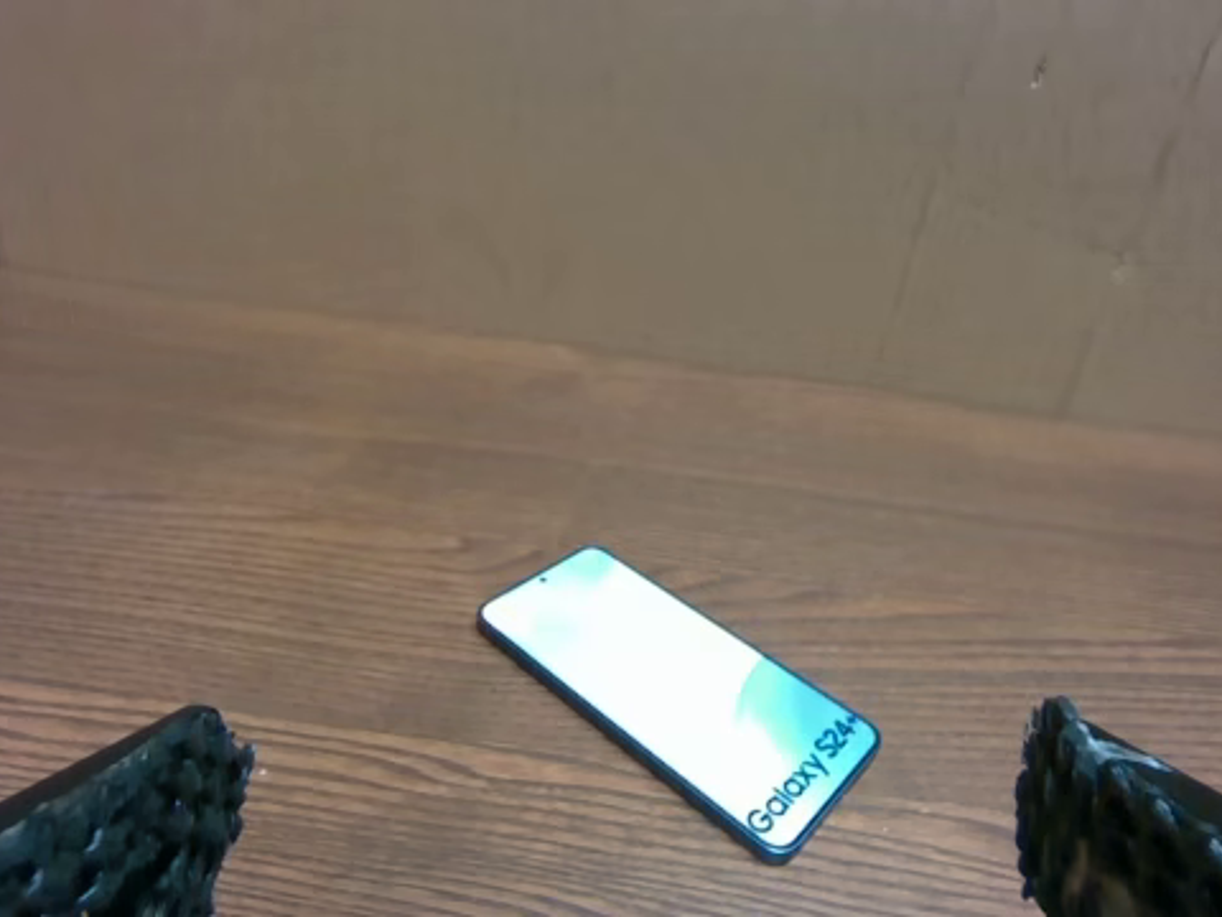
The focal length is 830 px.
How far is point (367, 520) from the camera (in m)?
0.407
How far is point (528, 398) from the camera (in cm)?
54.0
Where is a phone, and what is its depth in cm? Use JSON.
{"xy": [709, 711], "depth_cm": 31.5}
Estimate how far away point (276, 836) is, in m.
0.260
